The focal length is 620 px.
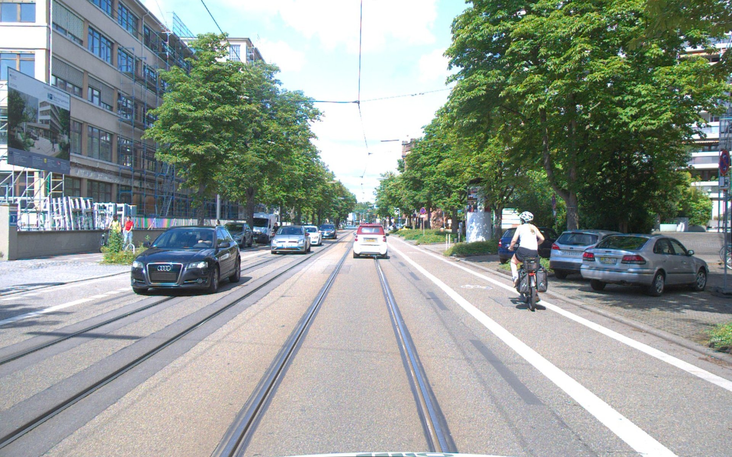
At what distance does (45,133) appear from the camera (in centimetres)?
2583

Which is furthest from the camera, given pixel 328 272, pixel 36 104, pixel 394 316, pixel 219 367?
pixel 36 104

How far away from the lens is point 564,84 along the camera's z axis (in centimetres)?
1897

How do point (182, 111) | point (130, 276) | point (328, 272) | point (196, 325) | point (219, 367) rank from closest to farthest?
point (219, 367) < point (196, 325) < point (130, 276) < point (328, 272) < point (182, 111)

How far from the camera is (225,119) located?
32.4 metres

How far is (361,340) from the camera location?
8236 mm

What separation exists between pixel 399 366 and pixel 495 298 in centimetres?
703

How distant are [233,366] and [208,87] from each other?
28.8 metres

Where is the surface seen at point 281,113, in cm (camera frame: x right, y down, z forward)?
(-657, -766, 4447)

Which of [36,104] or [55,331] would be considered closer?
[55,331]

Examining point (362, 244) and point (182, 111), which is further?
point (182, 111)

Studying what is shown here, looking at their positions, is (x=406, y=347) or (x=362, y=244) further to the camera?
(x=362, y=244)

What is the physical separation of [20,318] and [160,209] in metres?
59.4

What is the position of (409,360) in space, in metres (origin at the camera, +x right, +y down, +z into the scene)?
(0.43, 1.48, 7.07)

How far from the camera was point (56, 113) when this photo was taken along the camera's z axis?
26825mm

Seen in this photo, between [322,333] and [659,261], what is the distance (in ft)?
31.9

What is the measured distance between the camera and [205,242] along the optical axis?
14719 mm

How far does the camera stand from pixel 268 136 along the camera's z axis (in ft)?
145

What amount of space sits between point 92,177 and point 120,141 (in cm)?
548

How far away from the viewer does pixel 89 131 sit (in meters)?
51.3

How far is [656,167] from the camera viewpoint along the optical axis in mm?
22744

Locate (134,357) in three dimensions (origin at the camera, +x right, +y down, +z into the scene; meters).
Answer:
(-2.68, 1.44, 6.96)

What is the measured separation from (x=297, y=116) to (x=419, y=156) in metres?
13.0
